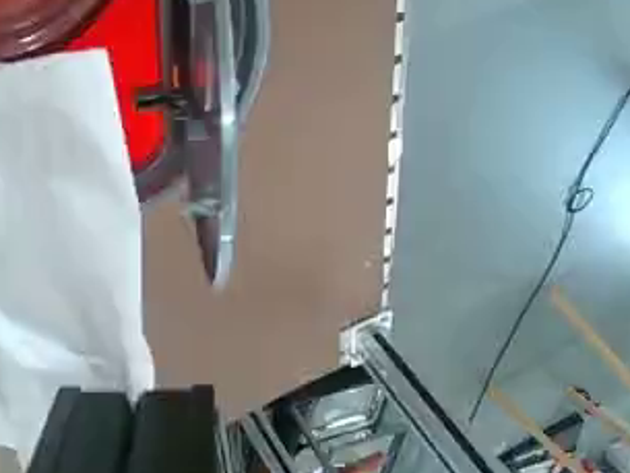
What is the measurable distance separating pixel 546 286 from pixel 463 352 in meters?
0.33

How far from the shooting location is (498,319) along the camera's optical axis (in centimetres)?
259.6

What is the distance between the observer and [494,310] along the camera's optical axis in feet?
8.36

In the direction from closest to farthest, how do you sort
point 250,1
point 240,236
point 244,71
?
point 250,1
point 244,71
point 240,236

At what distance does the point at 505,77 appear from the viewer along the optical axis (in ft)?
6.35

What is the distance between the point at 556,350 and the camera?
114.98 inches

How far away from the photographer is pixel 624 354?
3.22m

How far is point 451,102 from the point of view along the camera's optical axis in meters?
1.89

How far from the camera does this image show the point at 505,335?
2673 millimetres

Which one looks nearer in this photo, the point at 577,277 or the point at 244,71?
the point at 244,71

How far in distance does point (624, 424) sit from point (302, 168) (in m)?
2.83

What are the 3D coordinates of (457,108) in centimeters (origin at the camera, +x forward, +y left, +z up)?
(191.6, -32.5, 30.1)

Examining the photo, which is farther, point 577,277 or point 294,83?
point 577,277

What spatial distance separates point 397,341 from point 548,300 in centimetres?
58.2

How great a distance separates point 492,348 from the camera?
2.69 meters

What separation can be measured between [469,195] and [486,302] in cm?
48.1

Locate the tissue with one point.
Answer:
[25, 263]

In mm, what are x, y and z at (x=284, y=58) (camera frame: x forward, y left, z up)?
(616, 25, 138)
